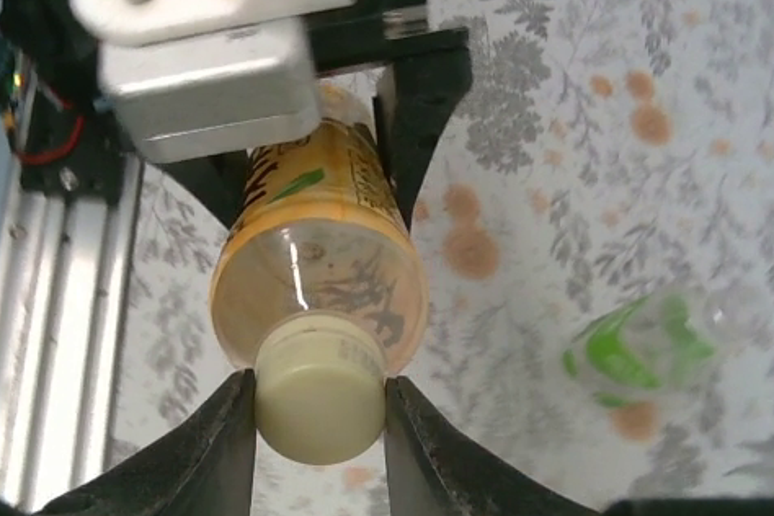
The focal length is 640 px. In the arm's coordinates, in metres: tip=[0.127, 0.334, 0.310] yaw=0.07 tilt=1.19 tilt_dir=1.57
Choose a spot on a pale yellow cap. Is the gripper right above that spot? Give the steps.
Pale yellow cap: at (320, 394)
Spot straight below the gripper: (320, 388)
Error right in the image ~ -0.001 m
Error up in the image ~ -0.003 m
Image right, in the arm's axes = (cos(yaw), sin(yaw)) = (cos(0.07), sin(0.07)) = (0.998, 0.070)
Image up, in the arm's axes = (-sin(yaw), cos(yaw)) = (-0.070, 0.998)
Move = error right * image right + error up * image up = -0.001 * (0.998, 0.070) + (-0.003) * (-0.070, 0.998) = (-0.001, -0.003) m
New position = tip + move = (0.127, 0.334) + (-0.001, -0.003) = (0.126, 0.331) m
Length of the move = sqrt((-0.001)**2 + (-0.003)**2) = 0.003 m
Lined up (within 0.02 m)? 0.003 < 0.02, so yes
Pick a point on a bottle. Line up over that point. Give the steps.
Bottle: at (317, 252)
Spot straight below the gripper: (320, 388)
Error right in the image ~ 0.000 m
Error up in the image ~ 0.036 m
Image right, in the arm's axes = (cos(yaw), sin(yaw)) = (cos(0.07), sin(0.07)) = (0.998, 0.070)
Image up, in the arm's axes = (-sin(yaw), cos(yaw)) = (-0.070, 0.998)
Move = error right * image right + error up * image up = 0.000 * (0.998, 0.070) + 0.036 * (-0.070, 0.998) = (-0.003, 0.036) m
New position = tip + move = (0.127, 0.334) + (-0.003, 0.036) = (0.124, 0.370) m
Length of the move = sqrt((-0.003)**2 + 0.036**2) = 0.036 m
Lined up before the move (within 0.02 m)? 0.036 >= 0.02, so no
